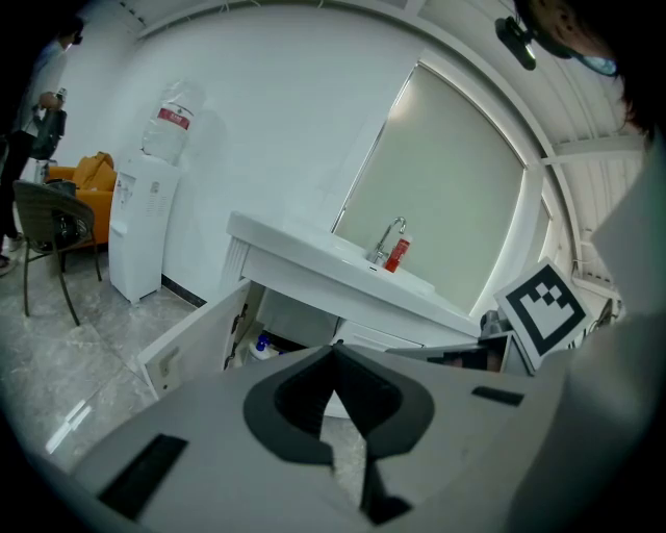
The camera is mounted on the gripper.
Q: Who is nearer to the camera, point (255, 147) or point (387, 160)?
A: point (255, 147)
Q: Who is nearer to the camera, point (335, 298) or point (253, 188)?
A: point (335, 298)
Q: Who is nearer to the camera, point (236, 275) or point (370, 224)?
A: point (236, 275)
